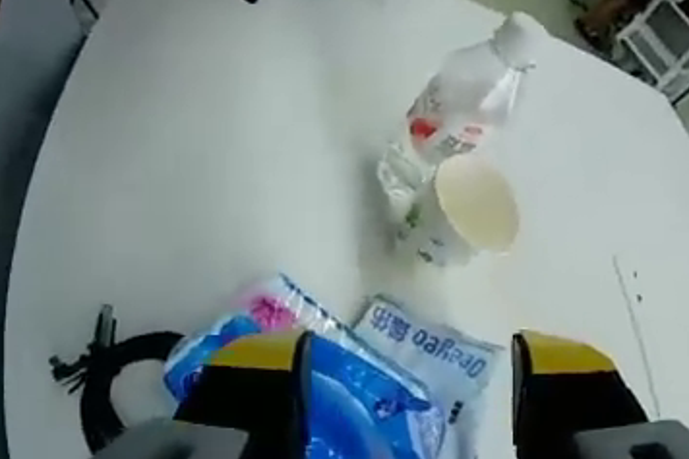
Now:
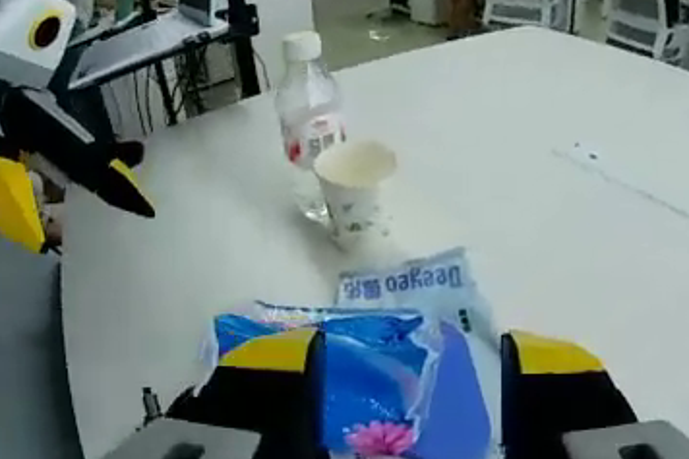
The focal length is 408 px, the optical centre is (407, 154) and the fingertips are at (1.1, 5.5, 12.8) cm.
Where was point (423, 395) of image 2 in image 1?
out of view
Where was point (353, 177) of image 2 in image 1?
[466, 225]
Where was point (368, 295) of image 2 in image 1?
[392, 333]
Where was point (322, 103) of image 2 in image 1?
[490, 108]
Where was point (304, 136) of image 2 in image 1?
[448, 127]
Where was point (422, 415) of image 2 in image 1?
out of view
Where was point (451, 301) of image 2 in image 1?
[457, 387]
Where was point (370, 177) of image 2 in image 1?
[483, 239]
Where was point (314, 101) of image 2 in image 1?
[486, 103]
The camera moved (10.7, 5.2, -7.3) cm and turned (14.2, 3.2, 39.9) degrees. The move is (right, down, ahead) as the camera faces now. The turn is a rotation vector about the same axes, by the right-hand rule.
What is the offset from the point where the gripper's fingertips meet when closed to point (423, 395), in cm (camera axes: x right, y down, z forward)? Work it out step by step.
In image 1: out of view, so can't triangulate
Depth: about 19.6 cm
Right of the camera: about 0.9 cm
Down from the camera: about 13.2 cm
Offset = (right, down, depth) - fingertips = (0.9, 13.2, 19.6) - (1.1, 5.5, 12.8) = (-0.2, 7.7, 6.8) cm
Between the fingers? no
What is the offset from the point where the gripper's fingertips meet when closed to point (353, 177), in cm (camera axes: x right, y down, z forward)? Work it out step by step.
In image 1: (466, 225)
Lens distortion: small
Corrected for the turn = (466, 225) rotated by (-14.2, -3.2, -39.9) degrees = (516, 275)
Disparity in x = 516 - 353 = 163 px
Pixels from centre = 516 - 407 = 109 px
Depth = (focal length * move right - pixels from centre * move ahead) / disparity = (408 * 10.7 - 109 * (-7.3)) / 163 = (4365.6 - (-795.7)) / 163 = 5161.3 / 163 = 31.7 cm
Right of the camera = (x - centre x) * depth / focal length = (353 - 407) * 31.7 / 408 = -4.2 cm
Down from the camera = (y - centre y) * depth / focal length = (177 - 154) * 31.7 / 408 = 1.8 cm
Offset = (right, down, depth) - fingertips = (-4.2, 1.8, 31.7) - (1.1, 5.5, 12.8) = (-5.3, -3.7, 18.9) cm
Between the fingers? no
